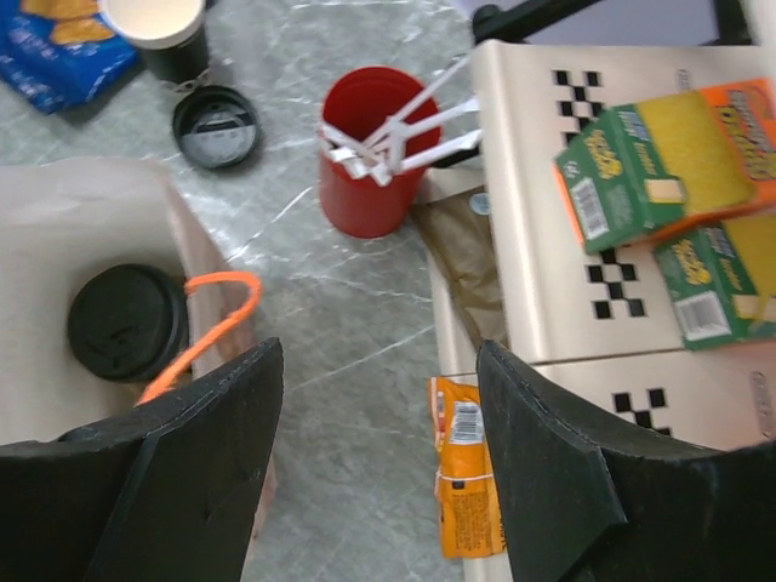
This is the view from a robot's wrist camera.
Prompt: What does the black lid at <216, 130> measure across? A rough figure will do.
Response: 9 centimeters

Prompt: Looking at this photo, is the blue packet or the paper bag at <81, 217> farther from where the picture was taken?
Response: the blue packet

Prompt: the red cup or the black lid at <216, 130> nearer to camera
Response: the red cup

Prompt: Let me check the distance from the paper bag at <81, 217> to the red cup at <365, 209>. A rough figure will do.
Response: 24 centimeters

